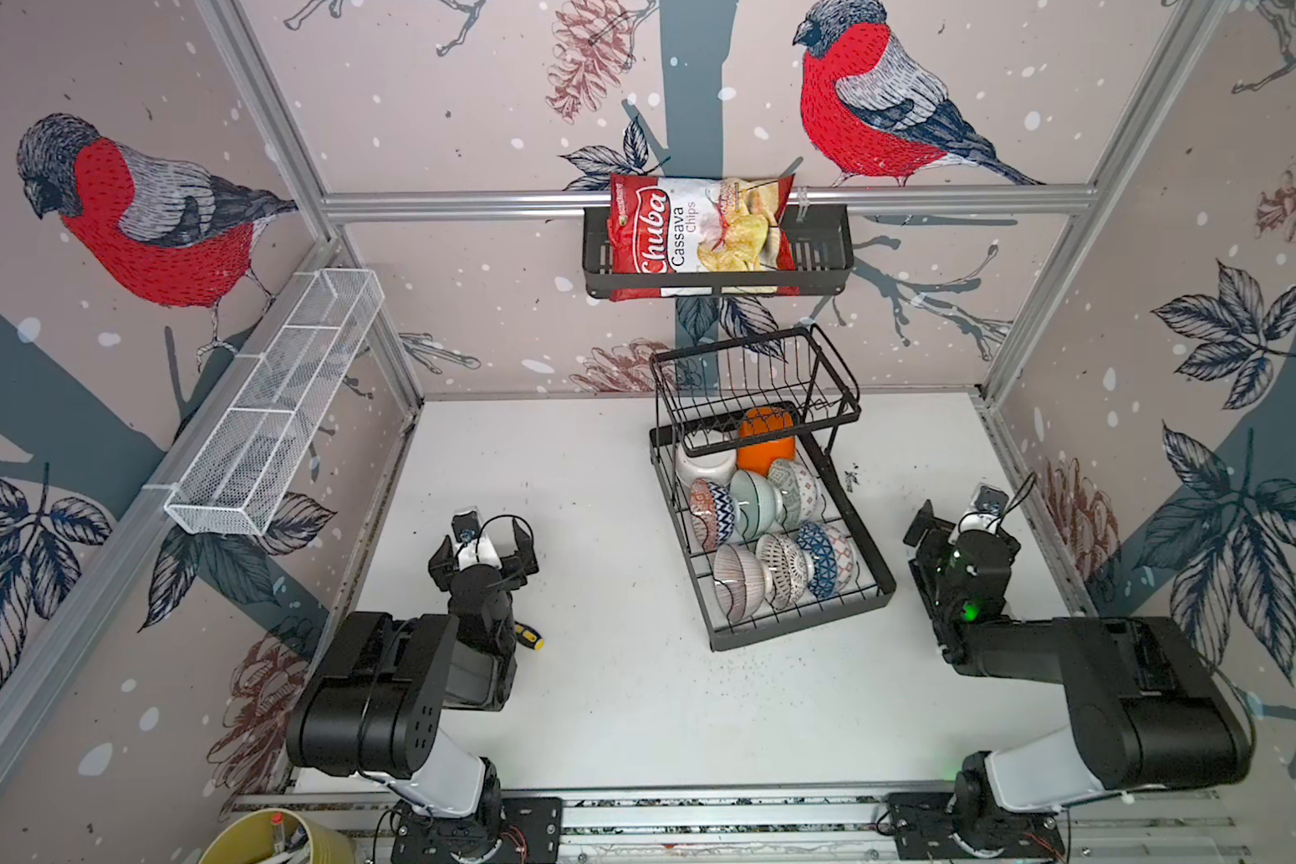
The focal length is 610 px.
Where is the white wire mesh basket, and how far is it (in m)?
(240, 475), 0.717 m
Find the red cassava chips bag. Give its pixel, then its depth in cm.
(657, 226), 89.6 cm
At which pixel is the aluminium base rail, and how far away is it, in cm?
(749, 852), 73.5 cm
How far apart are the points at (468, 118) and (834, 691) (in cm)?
98.7
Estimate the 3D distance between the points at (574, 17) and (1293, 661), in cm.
114.2
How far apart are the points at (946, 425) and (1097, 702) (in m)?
0.810
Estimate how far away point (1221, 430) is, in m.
0.732
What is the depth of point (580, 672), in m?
0.905
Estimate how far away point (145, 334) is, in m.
0.675
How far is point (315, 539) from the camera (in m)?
0.961
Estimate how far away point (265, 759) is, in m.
0.833
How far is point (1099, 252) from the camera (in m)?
0.981
